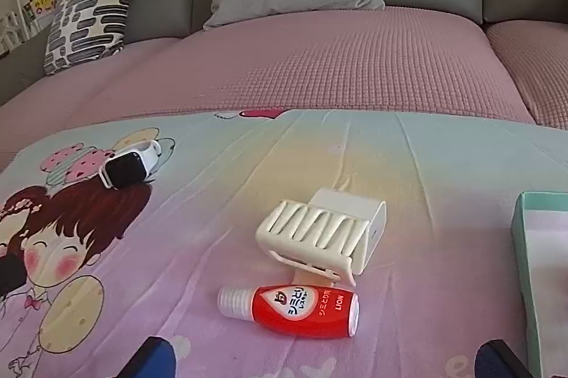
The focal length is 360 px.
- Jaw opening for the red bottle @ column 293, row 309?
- 0.024 metres.
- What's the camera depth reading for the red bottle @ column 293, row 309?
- 0.174 metres.
